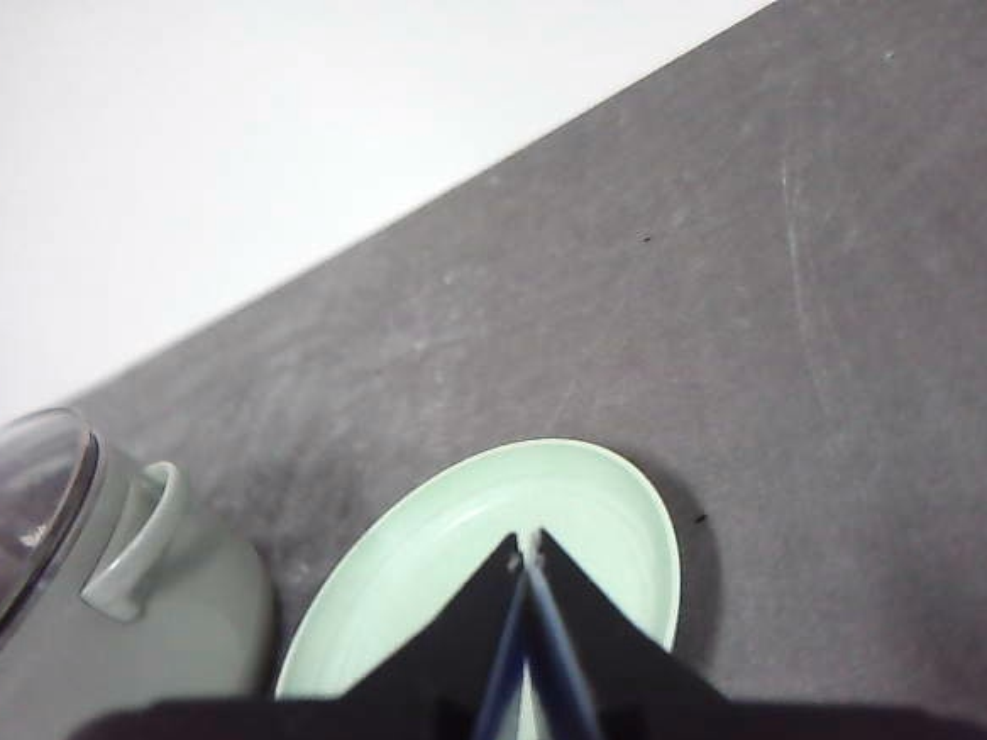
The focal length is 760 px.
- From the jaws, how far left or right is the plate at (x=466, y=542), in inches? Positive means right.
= -1.2
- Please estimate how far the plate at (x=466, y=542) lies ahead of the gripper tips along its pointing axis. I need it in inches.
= 8.8
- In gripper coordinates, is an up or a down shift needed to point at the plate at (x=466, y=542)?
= down
